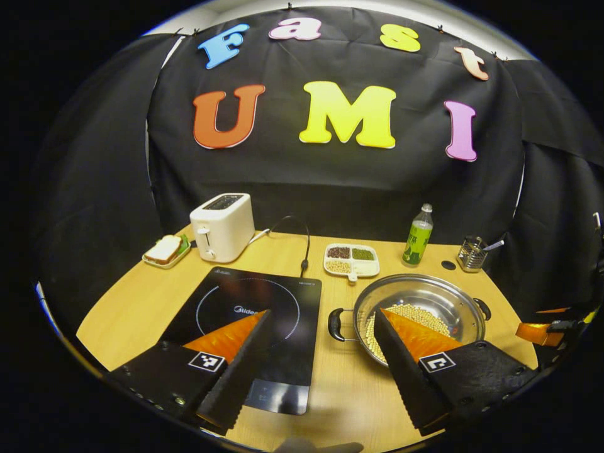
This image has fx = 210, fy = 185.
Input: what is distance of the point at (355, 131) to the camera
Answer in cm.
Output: 59.3
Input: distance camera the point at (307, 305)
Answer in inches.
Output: 13.6
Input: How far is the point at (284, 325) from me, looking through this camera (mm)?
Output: 301
